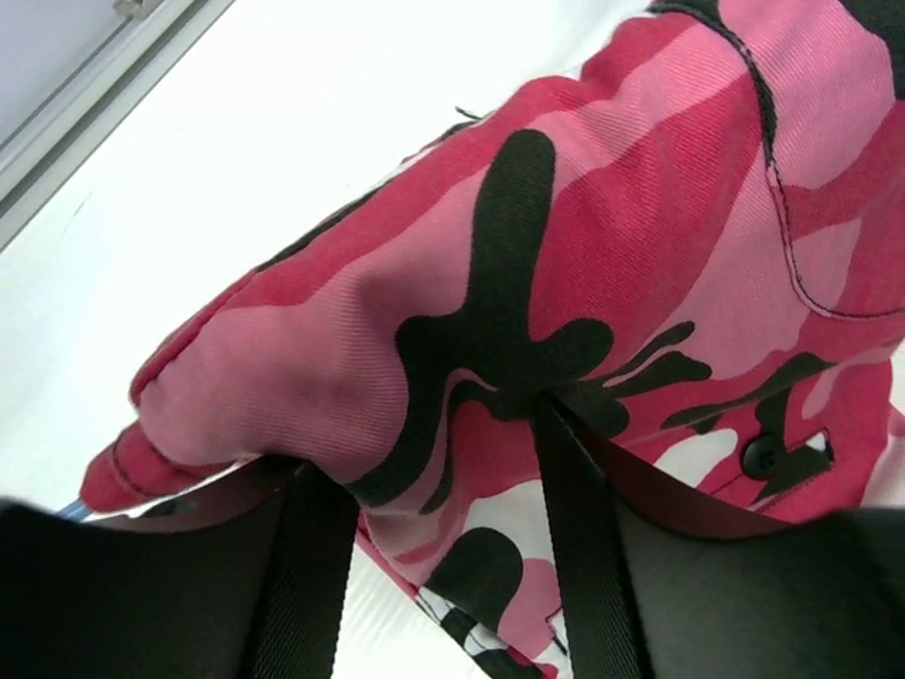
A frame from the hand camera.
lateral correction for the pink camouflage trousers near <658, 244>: right
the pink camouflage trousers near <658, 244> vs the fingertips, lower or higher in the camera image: higher
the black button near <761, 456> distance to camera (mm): 214
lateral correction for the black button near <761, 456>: right
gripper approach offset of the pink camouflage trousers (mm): 12
